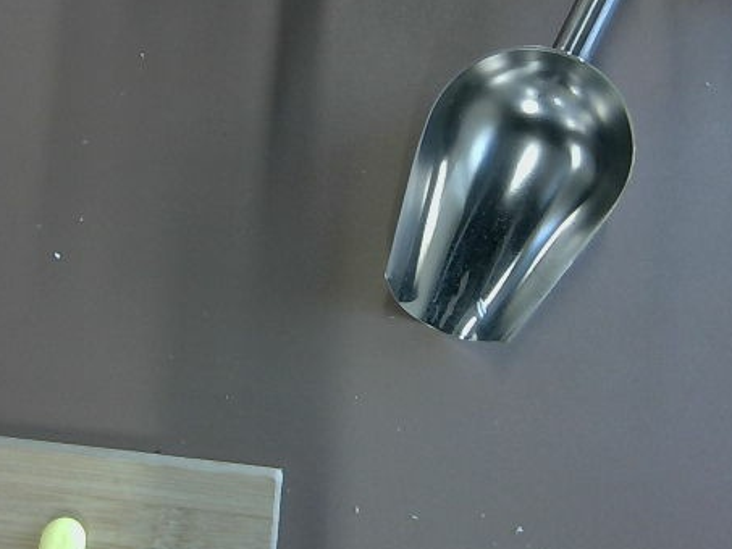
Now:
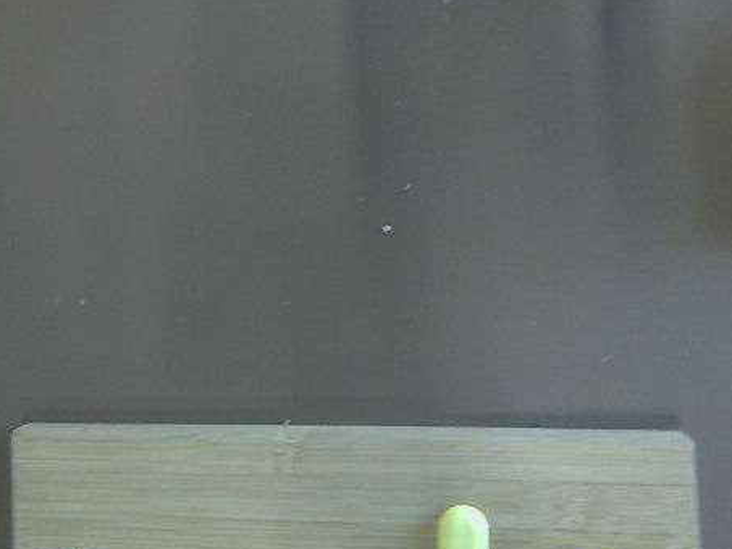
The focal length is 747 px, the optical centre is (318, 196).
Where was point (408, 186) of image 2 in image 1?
[80, 219]
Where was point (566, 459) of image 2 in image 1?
[168, 484]
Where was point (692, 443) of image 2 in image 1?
[279, 479]
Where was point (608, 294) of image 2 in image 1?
[238, 338]
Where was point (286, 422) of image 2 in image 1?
out of view
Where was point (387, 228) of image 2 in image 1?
[57, 255]
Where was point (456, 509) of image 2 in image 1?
[60, 520]
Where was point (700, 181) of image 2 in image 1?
[329, 245]
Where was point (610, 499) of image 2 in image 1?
[201, 525]
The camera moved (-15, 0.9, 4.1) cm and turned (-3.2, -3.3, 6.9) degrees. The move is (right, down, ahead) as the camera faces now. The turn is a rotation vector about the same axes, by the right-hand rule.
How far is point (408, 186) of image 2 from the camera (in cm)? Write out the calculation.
In image 1: (80, 219)
Lens distortion: small
Without the rotation = (80, 219) rotated by (3.2, 3.3, -6.9) degrees = (129, 203)
Disparity in x = 129 - 408 = -279 px
Pixels from centre = 129 - 318 = -189 px
Depth = (focal length * move right - pixels from centre * move ahead) / disparity = (747 * (-15) - (-189) * 4.1) / (-279) = (-11205 - (-774.9)) / (-279) = -10430.1 / (-279) = 37.4 cm
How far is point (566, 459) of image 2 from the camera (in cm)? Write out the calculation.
In image 1: (168, 484)
Lens distortion: small
Without the rotation = (168, 484) rotated by (3.2, 3.3, -6.9) degrees = (247, 448)
Disparity in x = 247 - 566 = -319 px
Pixels from centre = 247 - 318 = -71 px
Depth = (focal length * move right - pixels from centre * move ahead) / disparity = (747 * (-15) - (-71) * 4.1) / (-319) = (-11205 - (-291.1)) / (-319) = -10913.9 / (-319) = 34.2 cm
